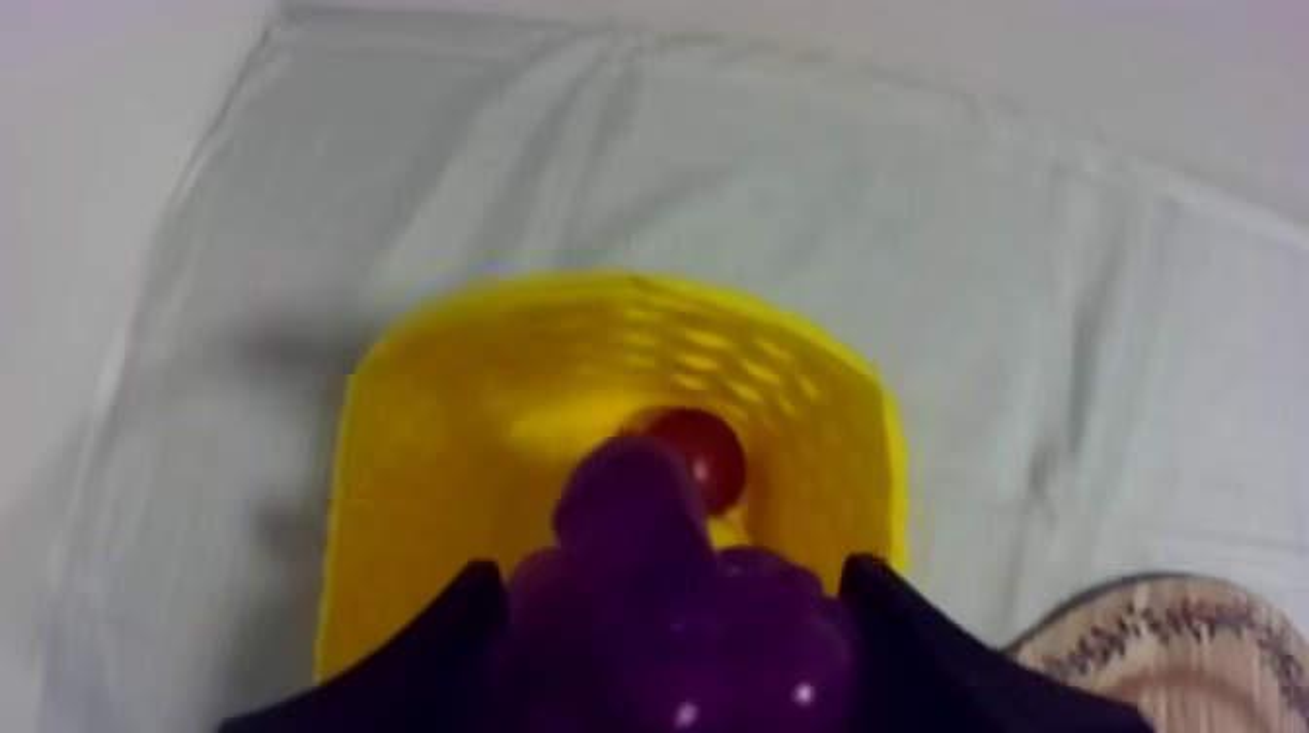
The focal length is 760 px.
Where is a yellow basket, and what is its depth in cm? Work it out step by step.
Position in the image: (437, 388)
Edge pixels: (333, 493), (892, 396)
Size in the image = sqrt((892 - 333)^2 + (493 - 396)^2) = 567 px
Physical size ≈ 19.5 cm
Distance = focal length * physical size / size in the image = 760 * 19.5 / 567 = 26.1 cm
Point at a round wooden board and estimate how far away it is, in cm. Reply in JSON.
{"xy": [1169, 654], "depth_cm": 32.7}
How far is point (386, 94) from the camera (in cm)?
41.7
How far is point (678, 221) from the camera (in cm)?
39.3
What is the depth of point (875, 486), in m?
0.260
